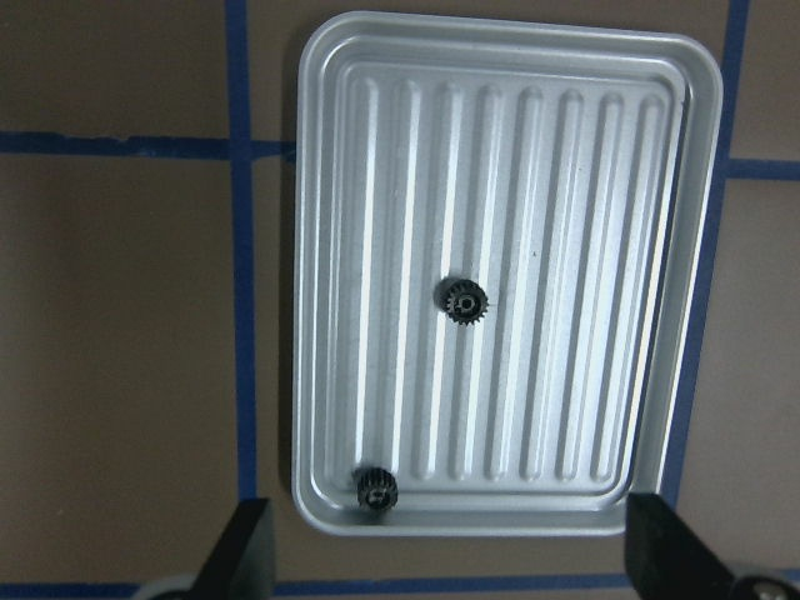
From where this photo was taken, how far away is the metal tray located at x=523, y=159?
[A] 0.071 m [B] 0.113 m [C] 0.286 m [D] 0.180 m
C

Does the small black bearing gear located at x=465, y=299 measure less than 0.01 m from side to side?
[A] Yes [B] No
B

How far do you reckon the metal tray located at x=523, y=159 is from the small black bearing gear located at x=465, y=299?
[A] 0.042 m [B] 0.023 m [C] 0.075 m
C

